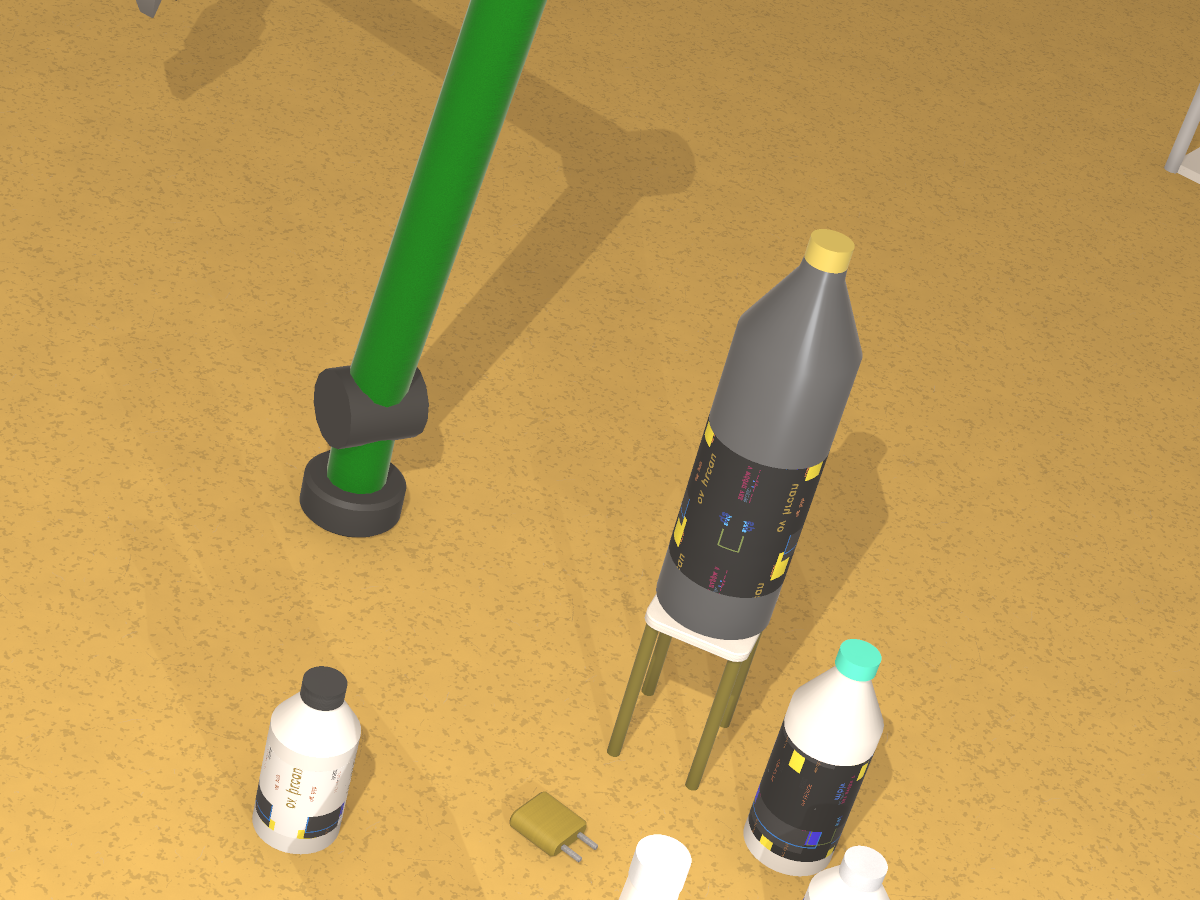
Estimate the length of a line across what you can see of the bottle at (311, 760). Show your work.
Actual size ≈ 6.0 cm
Opposite edges: (265, 751), (352, 768)
Apparent size = √((352 − 265)² + (768 − 751)²) = 89 px
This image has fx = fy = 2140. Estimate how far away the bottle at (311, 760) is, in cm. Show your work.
Distance from the camera = focal length × actual size / apparent size = 2140 × 6.0 / 89 = 144.3 cm
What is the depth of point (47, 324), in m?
1.932
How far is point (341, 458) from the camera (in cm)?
175.8
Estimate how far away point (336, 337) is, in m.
2.023
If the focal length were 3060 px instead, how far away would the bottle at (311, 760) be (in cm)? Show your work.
Distance from the camera = focal length × actual size / apparent size = 3060 × 6.0 / 89 = 206.3 cm
